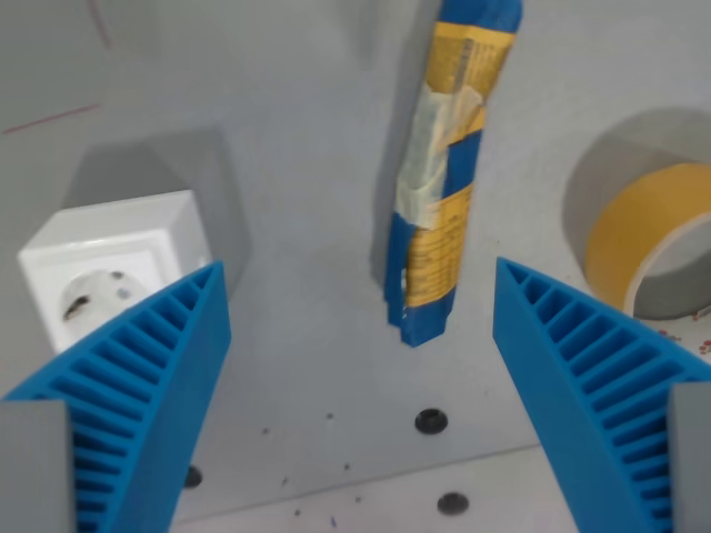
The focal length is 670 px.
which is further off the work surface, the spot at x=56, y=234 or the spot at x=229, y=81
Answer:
the spot at x=56, y=234
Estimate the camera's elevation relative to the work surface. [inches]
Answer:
around 11.7 in
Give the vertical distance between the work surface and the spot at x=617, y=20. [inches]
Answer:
around 0.0 in
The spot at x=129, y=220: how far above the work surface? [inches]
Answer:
around 1.1 in
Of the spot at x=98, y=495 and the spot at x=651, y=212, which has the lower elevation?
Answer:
the spot at x=651, y=212
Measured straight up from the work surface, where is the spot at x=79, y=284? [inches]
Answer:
around 1.6 in
